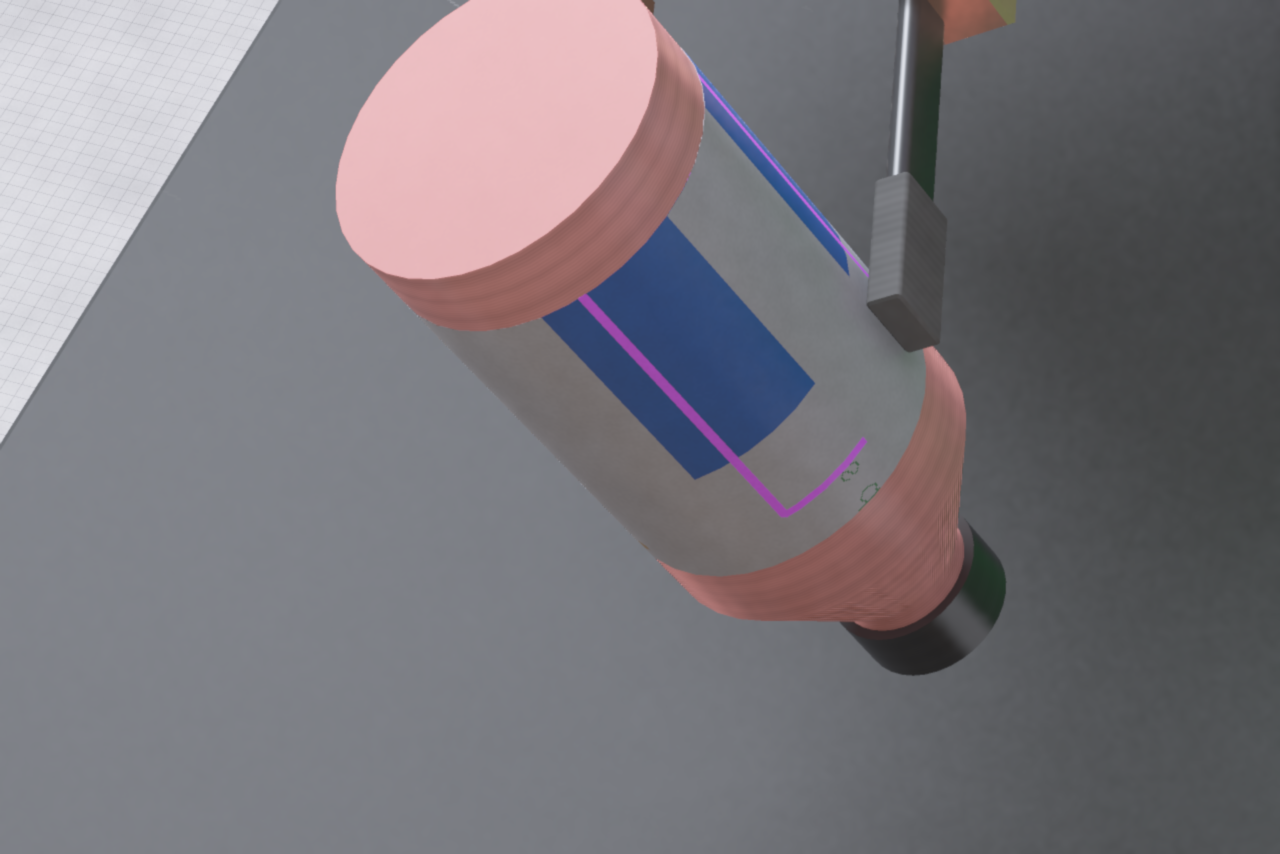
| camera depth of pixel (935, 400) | 765 mm |
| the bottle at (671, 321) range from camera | 714 mm |
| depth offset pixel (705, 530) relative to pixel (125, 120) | -1439 mm |
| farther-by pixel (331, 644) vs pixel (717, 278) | 255 mm |
